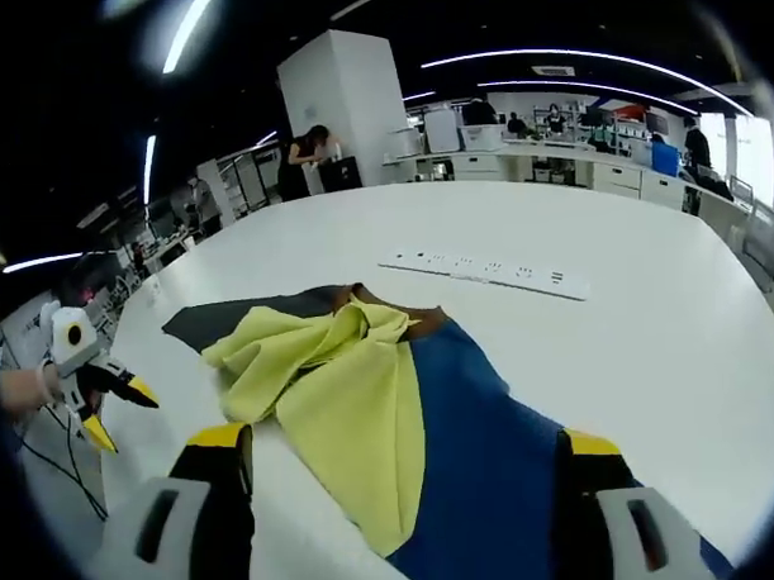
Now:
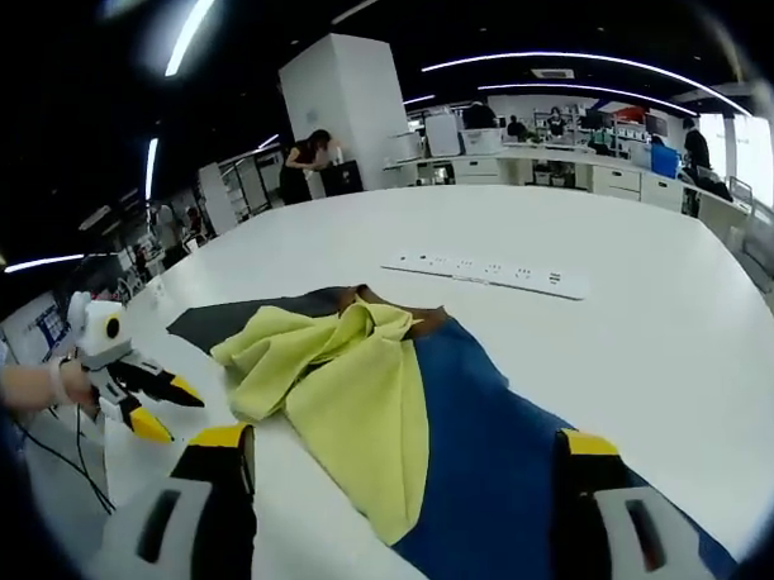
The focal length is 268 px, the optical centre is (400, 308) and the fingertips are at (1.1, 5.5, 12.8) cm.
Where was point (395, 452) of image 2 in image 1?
[390, 458]
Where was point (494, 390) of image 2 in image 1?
[493, 395]
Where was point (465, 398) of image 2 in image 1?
[463, 402]
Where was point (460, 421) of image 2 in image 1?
[457, 427]
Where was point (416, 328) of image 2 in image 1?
[412, 329]
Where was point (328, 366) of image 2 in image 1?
[321, 369]
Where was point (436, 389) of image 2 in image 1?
[433, 393]
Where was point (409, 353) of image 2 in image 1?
[405, 356]
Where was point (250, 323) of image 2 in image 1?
[241, 324]
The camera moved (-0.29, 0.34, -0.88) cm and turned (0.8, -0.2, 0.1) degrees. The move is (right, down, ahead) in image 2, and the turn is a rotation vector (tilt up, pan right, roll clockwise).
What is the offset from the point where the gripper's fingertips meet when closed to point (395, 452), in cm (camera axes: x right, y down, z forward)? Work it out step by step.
Same point in image 1: (390, 458)
Lens distortion: too large to triangulate
Depth ≈ 16.1 cm
Right of the camera ≈ -0.3 cm
Down from the camera ≈ 9.7 cm
Offset = (right, down, depth) - fingertips = (-0.3, 9.7, 16.1) - (1.1, 5.5, 12.8) = (-1.4, 4.2, 3.3) cm
Between the fingers? no
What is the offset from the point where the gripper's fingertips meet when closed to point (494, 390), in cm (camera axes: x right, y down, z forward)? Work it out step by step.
Same point in image 1: (493, 395)
Lens distortion: small
With the camera's turn undone = (493, 395) rotated by (-0.8, 0.2, -0.1) degrees = (495, 399)
Shift in y = 399 - 390 = 9 px, too small to triangulate
Depth ≈ 18.8 cm
Right of the camera ≈ 7.2 cm
Down from the camera ≈ 6.3 cm
Offset = (right, down, depth) - fingertips = (7.2, 6.3, 18.8) - (1.1, 5.5, 12.8) = (6.1, 0.8, 6.0) cm
Between the fingers? no
